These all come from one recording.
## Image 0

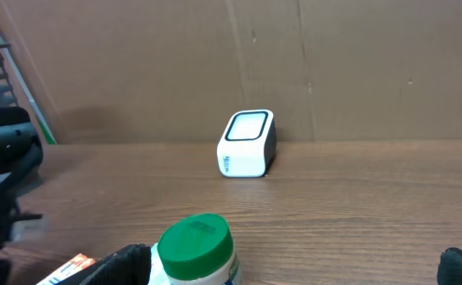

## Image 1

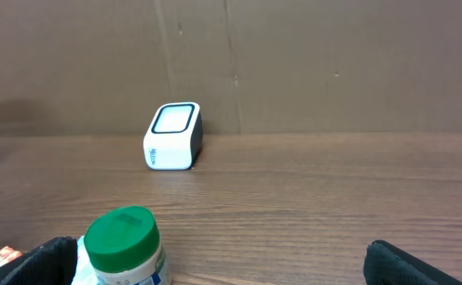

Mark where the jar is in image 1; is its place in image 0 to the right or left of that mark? Right
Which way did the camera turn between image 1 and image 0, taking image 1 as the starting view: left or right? Left
